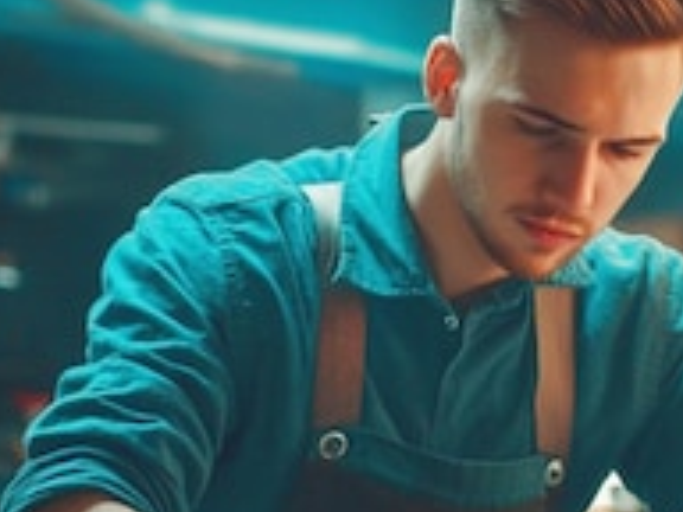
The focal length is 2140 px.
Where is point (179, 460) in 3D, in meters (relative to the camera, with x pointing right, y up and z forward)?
(-0.13, -0.16, 1.71)

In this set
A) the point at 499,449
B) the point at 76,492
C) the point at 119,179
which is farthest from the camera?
the point at 119,179

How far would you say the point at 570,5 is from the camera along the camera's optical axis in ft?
5.89

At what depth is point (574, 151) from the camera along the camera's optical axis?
182 centimetres

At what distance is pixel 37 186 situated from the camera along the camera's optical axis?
564 centimetres

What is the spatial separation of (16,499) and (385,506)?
356 mm

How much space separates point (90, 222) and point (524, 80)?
386 cm

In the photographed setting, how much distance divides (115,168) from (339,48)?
0.69m

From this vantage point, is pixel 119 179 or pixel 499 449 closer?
pixel 499 449

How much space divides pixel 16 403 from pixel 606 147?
12.8 ft

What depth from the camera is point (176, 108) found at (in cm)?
583

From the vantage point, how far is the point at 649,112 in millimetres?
1835

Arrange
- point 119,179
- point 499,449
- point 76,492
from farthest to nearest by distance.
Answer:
point 119,179
point 499,449
point 76,492

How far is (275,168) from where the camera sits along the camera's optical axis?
6.66 ft

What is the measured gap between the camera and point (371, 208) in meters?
1.94

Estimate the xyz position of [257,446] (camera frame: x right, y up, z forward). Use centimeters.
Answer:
(-7, -17, 187)

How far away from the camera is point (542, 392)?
1.96 metres

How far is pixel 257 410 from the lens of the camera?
1.87m

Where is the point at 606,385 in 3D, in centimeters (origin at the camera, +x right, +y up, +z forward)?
(25, -12, 200)

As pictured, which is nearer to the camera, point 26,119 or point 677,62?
point 677,62

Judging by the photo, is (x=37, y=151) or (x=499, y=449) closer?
(x=499, y=449)

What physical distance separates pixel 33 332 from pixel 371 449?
3.70 meters

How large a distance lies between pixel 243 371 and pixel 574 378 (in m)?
0.33
